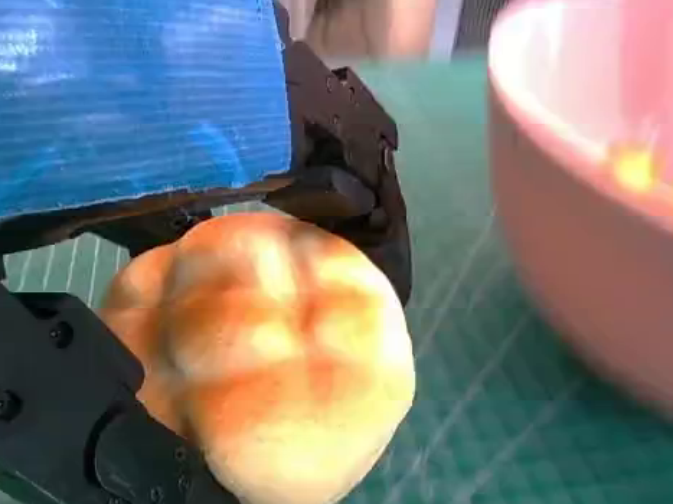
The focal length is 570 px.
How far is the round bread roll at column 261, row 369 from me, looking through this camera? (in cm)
approx. 11 cm

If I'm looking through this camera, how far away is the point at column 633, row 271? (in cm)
approx. 14 cm

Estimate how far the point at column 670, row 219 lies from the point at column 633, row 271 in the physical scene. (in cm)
approx. 2 cm

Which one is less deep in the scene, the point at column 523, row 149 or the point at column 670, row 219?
the point at column 670, row 219

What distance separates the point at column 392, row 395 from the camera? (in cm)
approx. 11 cm

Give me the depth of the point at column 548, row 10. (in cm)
approx. 23 cm

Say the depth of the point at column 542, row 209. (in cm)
approx. 16 cm

